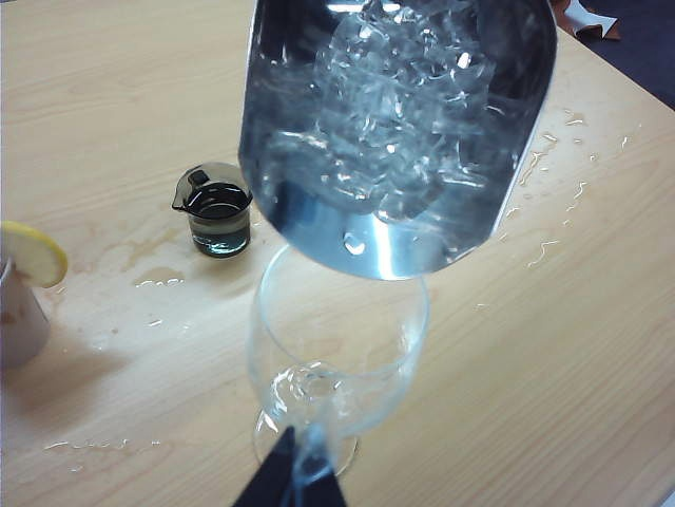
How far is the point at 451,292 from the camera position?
425 millimetres

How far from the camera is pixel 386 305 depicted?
1.343ft

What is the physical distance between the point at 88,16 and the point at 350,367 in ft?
1.741

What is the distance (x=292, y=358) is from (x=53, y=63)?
1.410ft

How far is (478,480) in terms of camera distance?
339 mm

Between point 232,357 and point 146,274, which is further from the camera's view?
point 146,274

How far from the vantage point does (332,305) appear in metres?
0.402

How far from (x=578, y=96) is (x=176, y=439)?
0.604 m

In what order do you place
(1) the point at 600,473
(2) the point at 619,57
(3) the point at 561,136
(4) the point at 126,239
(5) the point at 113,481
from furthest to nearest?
1. (2) the point at 619,57
2. (3) the point at 561,136
3. (4) the point at 126,239
4. (1) the point at 600,473
5. (5) the point at 113,481

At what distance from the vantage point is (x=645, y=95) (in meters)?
0.642

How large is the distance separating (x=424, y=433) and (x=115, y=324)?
9.73 inches

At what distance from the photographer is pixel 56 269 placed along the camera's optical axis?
11.98 inches

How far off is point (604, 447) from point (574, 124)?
385 millimetres

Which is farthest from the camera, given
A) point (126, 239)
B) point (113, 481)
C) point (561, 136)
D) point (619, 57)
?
point (619, 57)

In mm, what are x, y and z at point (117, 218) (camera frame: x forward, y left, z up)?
(423, 201, 32)

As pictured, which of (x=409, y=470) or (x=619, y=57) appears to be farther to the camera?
(x=619, y=57)

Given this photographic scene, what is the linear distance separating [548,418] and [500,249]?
15.9 cm

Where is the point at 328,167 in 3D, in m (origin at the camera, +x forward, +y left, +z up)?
(0.161, 0.006, 0.029)

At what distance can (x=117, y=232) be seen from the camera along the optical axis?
41.5 cm

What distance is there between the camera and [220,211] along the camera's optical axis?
0.391 m

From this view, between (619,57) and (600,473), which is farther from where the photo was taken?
(619,57)

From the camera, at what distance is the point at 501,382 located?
383 millimetres

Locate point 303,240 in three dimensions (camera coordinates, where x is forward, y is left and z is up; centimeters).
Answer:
(15.9, 1.4, 0.5)
